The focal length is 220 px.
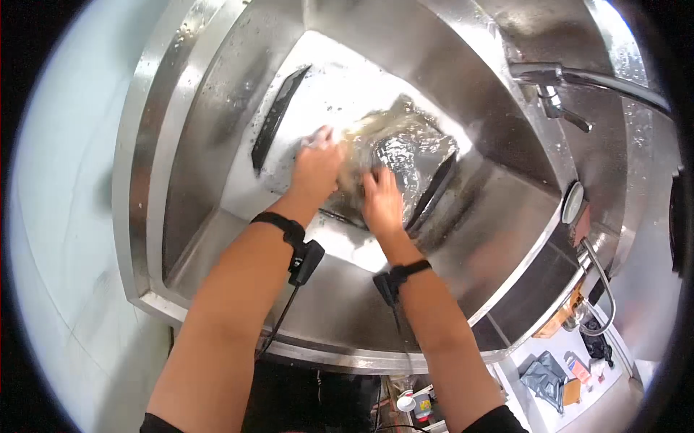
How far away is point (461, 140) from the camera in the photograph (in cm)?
44.4

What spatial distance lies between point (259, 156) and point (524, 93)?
44.5cm

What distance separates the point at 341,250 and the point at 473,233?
37.7 centimetres

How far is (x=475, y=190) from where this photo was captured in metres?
0.499

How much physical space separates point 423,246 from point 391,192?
0.237 m

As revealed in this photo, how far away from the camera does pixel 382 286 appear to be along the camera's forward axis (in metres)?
0.417

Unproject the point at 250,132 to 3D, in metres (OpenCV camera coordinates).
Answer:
(-0.189, -0.175, 0.372)

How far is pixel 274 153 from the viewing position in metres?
0.407

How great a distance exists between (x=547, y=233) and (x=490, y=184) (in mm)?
244

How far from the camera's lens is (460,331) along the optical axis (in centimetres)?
25.2

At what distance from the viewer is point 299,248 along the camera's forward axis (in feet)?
0.965

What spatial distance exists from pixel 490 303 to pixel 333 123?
45.4cm

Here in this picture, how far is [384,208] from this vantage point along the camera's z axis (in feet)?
1.364

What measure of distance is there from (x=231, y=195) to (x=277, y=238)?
21.9 cm

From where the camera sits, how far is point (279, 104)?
34.9 cm

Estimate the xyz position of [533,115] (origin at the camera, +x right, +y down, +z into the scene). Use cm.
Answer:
(22.2, -13.1, 17.3)

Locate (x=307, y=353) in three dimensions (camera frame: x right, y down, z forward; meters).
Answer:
(-0.068, 0.214, 0.315)

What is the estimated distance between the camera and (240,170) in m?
0.397
